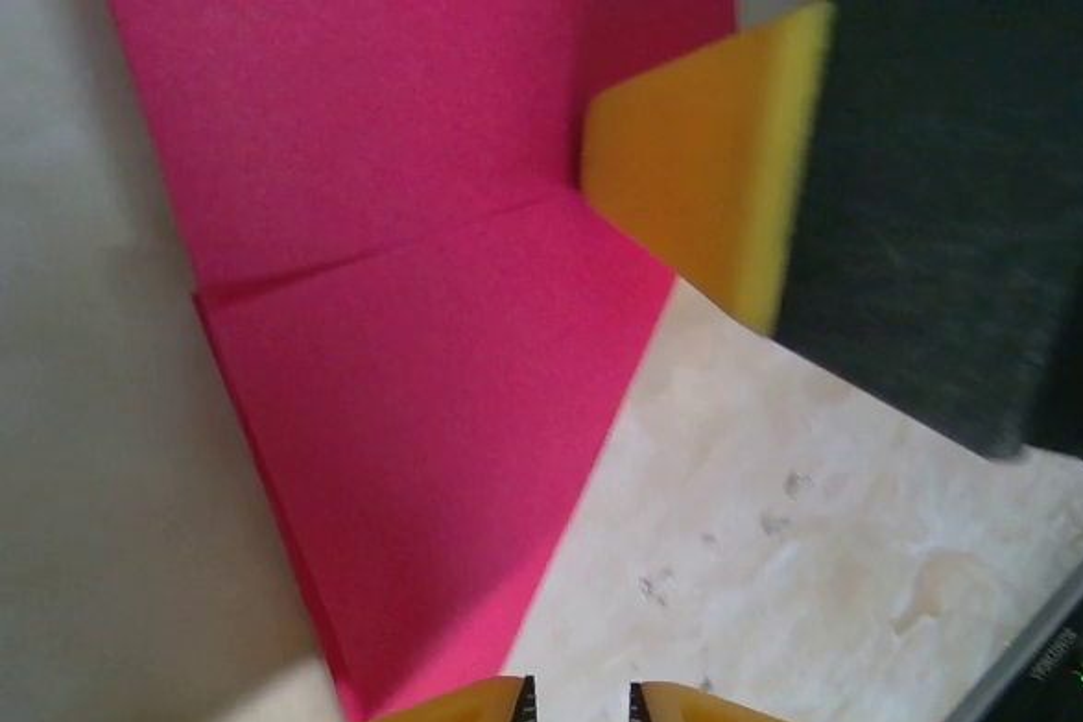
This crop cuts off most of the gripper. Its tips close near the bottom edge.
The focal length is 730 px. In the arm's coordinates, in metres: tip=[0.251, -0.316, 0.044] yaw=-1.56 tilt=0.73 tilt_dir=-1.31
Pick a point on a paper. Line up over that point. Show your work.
Paper: pixel (425, 407)
Going straight down, the gripper lands at: (457, 620)
Error right in the picture ≈ -0.005 m
Error up in the picture ≈ 0.036 m
Picture right, in the arm's axes = (cos(yaw), sin(yaw)) = (cos(-1.56), sin(-1.56)) = (0.011, -1.000)
Picture up, in the arm's axes = (-sin(yaw), cos(yaw)) = (1.000, 0.011)
Move = error right × picture right + error up × picture up = -0.005 × (0.011, -1.000) + 0.036 × (1.000, 0.011) = (0.036, 0.005) m
New position = tip + move = (0.251, -0.316) + (0.036, 0.005) = (0.287, -0.311) m
Distance to move = √(0.036² + 0.005²) = 0.036 m
Lined up to begin with (within 0.02 m)? 0.036 ≥ 0.02, so no
